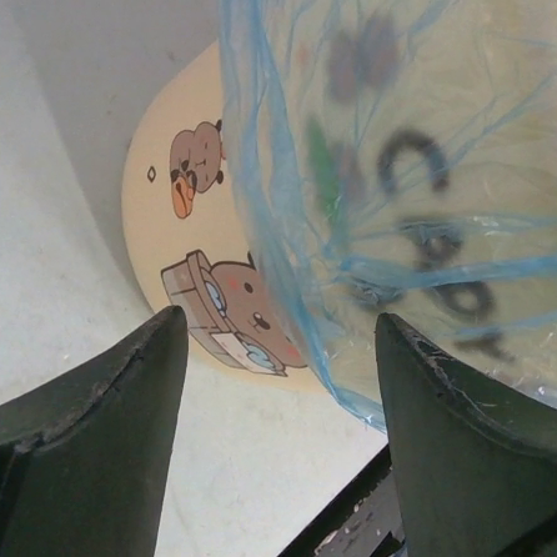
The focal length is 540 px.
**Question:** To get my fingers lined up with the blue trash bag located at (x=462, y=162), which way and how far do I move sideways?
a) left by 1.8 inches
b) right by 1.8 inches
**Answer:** b

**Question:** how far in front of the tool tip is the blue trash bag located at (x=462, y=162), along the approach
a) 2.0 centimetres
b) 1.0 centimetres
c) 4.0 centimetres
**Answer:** a

